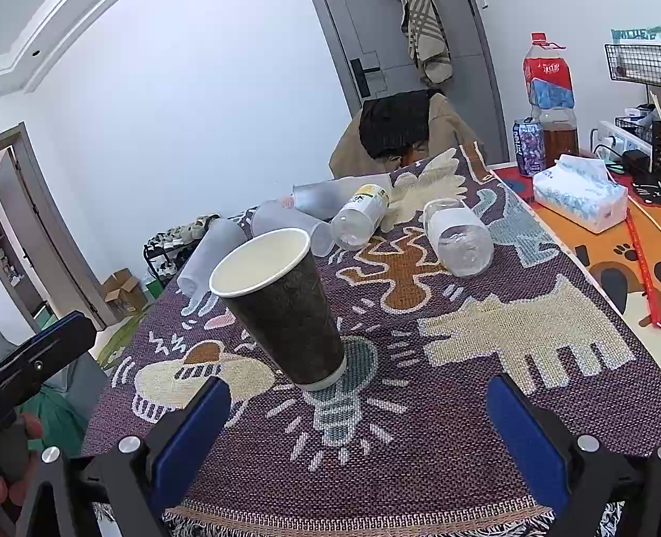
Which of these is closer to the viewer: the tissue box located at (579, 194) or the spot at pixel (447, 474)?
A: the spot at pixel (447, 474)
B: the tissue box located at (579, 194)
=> A
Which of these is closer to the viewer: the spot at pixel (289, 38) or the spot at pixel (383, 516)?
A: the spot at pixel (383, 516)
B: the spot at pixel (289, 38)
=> A
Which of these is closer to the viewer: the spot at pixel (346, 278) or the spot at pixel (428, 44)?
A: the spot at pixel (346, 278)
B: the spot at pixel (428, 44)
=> A
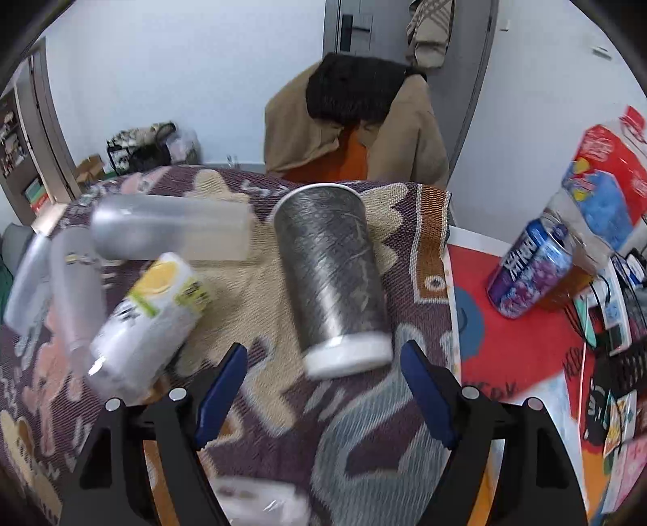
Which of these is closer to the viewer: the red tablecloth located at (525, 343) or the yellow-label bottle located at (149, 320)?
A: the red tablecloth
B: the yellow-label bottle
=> B
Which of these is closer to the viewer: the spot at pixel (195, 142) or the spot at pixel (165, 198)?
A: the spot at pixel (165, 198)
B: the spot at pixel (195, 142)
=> A
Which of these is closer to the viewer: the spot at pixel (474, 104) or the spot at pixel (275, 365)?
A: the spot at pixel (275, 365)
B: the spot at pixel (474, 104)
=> A
